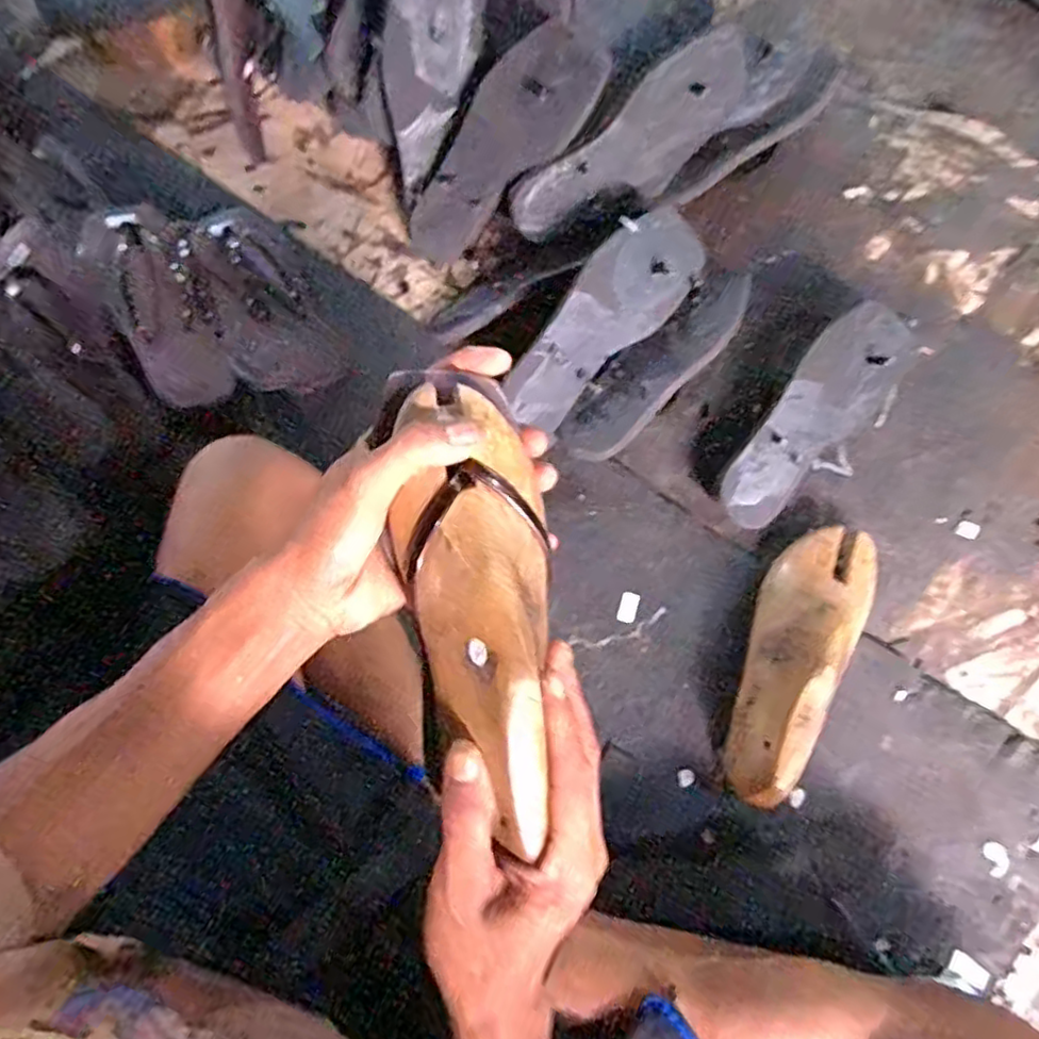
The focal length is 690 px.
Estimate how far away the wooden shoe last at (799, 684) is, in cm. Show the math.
Edges: (843, 526), (736, 797)
Physical span ~ 22.6 cm
Span in the image = sqrt((843 - 736)**2 + (797 - 526)**2) = 291 px
Depth = focal length * physical span / span in the image = 690 * 22.6 / 291 = 53.6 cm
